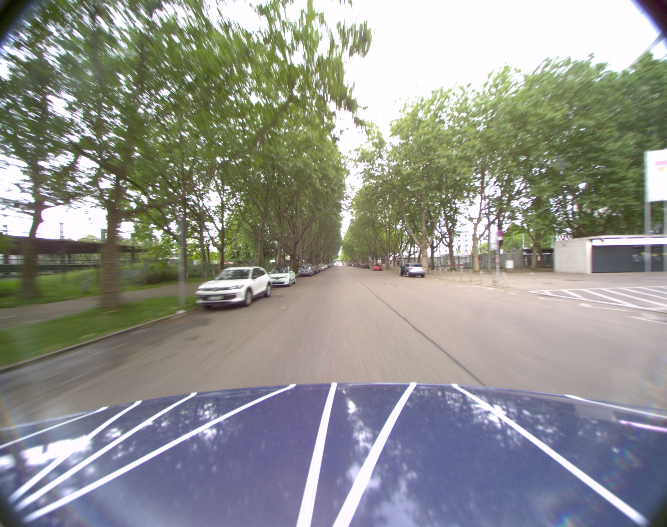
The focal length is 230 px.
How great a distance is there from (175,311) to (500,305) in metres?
12.3

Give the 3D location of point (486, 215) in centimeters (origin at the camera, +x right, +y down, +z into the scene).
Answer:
(2358, -787, 3634)

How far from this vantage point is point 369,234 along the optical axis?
71.7 m

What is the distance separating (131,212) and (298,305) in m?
6.67

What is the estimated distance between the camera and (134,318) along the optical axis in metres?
7.75

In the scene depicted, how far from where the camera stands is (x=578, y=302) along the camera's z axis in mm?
10041

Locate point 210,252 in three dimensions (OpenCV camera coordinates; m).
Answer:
(-21.98, -2.45, 41.38)

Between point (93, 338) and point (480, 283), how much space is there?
819 inches

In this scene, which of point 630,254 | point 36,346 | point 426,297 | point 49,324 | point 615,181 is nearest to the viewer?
point 36,346

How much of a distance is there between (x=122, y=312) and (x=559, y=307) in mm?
15639

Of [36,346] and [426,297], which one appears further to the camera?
[426,297]

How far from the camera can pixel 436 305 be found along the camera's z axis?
355 inches

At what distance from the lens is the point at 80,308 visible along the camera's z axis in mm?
9835

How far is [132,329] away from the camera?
22.3ft

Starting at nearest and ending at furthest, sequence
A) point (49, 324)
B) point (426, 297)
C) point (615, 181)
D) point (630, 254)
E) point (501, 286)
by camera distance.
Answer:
point (49, 324), point (426, 297), point (501, 286), point (630, 254), point (615, 181)

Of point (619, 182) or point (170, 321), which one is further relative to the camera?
point (619, 182)

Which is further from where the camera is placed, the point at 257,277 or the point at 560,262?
the point at 560,262

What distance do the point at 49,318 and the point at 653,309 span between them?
21.2 meters

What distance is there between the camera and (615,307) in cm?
897

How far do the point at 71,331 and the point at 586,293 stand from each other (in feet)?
68.2

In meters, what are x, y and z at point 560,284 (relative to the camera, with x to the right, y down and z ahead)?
(15.32, 1.27, 15.87)

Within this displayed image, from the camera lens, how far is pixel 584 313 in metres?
7.86

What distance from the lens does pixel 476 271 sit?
30668mm
